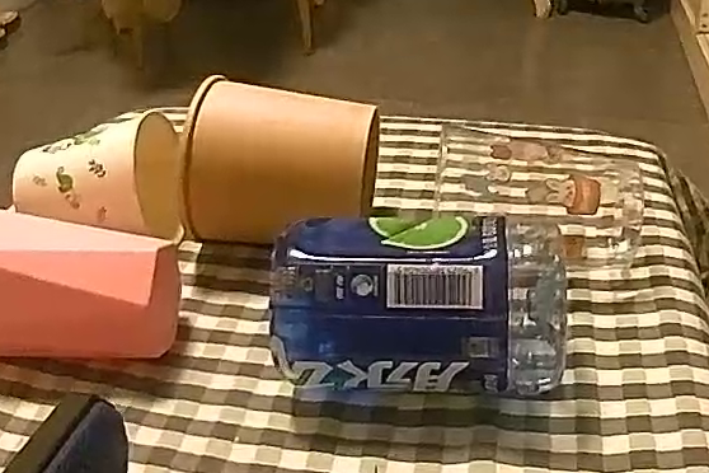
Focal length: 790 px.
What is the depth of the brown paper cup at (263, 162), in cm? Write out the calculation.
Actual size ≈ 9.2 cm
Opposite edges: (184, 155), (373, 174)
Size in pixels = sqrt((373 - 184)^2 + (174 - 155)^2) = 190 px
Distance = focal length * actual size / size in pixels = 790 * 9.2 / 190 = 38.3 cm
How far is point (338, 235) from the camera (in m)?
0.299
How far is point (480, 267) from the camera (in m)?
0.284
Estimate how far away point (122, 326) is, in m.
0.301
